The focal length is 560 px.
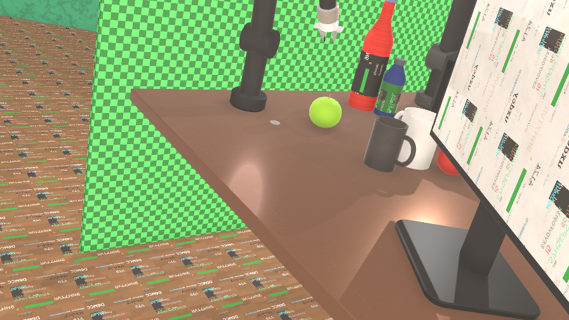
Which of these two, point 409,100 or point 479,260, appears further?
point 409,100

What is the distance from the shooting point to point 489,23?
35.05 inches

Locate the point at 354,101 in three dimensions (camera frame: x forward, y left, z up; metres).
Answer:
(1.495, -0.188, 0.155)

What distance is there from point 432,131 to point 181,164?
894mm

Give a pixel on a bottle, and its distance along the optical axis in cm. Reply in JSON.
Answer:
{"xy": [391, 89], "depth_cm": 144.7}

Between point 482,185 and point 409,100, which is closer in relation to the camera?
point 482,185

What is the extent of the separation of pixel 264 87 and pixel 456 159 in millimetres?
928

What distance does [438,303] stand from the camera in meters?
0.746

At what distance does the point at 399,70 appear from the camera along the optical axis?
4.713ft

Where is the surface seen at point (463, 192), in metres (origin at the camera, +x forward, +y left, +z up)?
(1.126, -0.362, -0.066)

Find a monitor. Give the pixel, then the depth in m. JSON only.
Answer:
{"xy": [503, 162], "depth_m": 0.774}

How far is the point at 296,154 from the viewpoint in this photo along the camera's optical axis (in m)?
1.120

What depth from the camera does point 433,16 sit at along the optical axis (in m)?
2.024

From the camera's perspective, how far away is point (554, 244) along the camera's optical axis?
0.634 meters

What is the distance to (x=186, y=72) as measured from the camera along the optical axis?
62.18 inches

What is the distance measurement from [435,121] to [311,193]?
0.905 feet

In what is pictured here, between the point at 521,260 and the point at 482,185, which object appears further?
the point at 521,260

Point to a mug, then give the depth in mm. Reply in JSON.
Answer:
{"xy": [388, 145], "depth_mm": 1111}

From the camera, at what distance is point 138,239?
175.3cm

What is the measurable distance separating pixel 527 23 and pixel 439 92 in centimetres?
61.3
